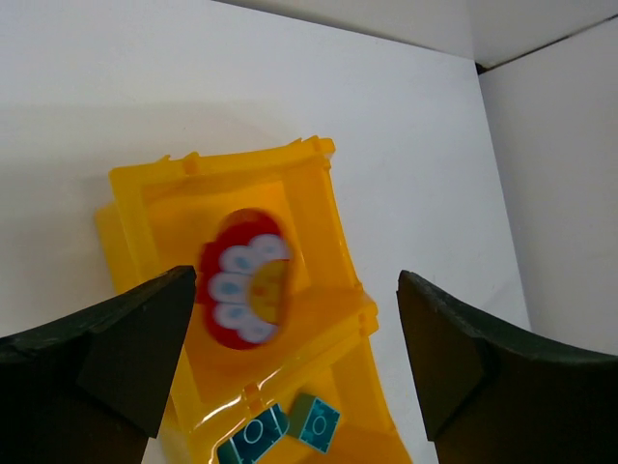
Judging by the image, how wide do you think the teal brick seen at 314,420 is?
3.7 centimeters
What's the range from the camera to the teal brick seen at 314,420?
27.7 centimeters
